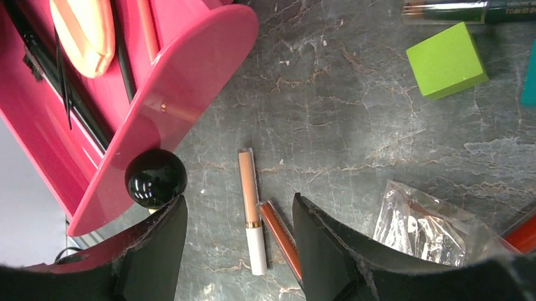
- Relative to the pink drawer @ [178, 91], tell me if the brown pencil @ [279, 237] is right or left in the image.
a) left
b) right
- b) right
- how far and which way, in camera directions (left/right, up/down, forward/back), is the green block @ [447, 59] from the brown pencil @ [279, 237]?
a) right 6.4 centimetres, down 10.2 centimetres and back 9.5 centimetres
b) right 6.4 centimetres, up 10.2 centimetres and back 9.5 centimetres
c) left 6.4 centimetres, up 10.2 centimetres and back 9.5 centimetres
d) left 6.4 centimetres, down 10.2 centimetres and back 9.5 centimetres
- b) right 6.4 centimetres, up 10.2 centimetres and back 9.5 centimetres
- Is the peach puff @ [84, 35] left of the claw?
a) No
b) Yes
- b) Yes
- Will the fingertips stop short of the pink drawer @ [178, 91] if the gripper is pushed forward 4 centimetres?
a) No
b) Yes
- a) No
- To bring the green block @ [447, 59] to the peach tube @ [250, 209], is the motion to the right or to the left in the image?
a) left
b) right
- a) left
- Moving the pink drawer @ [178, 91] toward the peach puff @ [84, 35]: up or down, as seen in the picture?
a) down
b) up
- b) up
